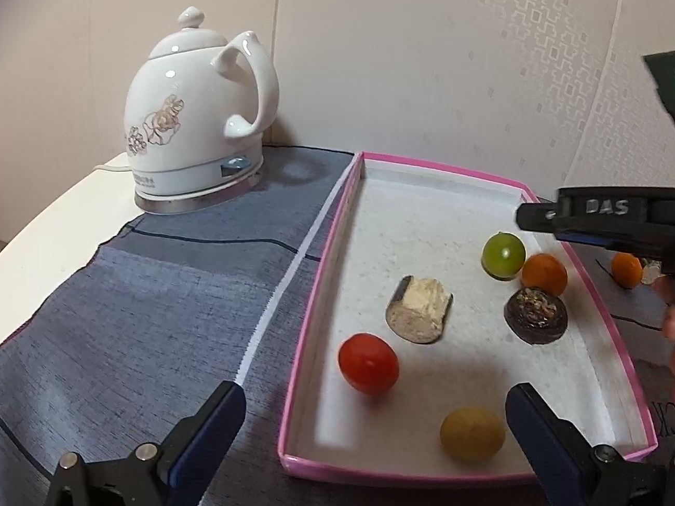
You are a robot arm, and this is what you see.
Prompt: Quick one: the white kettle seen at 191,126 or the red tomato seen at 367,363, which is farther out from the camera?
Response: the white kettle

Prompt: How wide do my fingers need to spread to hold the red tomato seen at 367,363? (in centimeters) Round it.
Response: 3 centimeters

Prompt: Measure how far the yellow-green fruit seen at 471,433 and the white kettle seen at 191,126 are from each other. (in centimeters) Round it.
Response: 29 centimeters

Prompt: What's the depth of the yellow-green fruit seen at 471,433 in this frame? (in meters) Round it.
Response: 0.12 meters

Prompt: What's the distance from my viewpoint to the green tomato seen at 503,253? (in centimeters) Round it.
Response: 21 centimeters

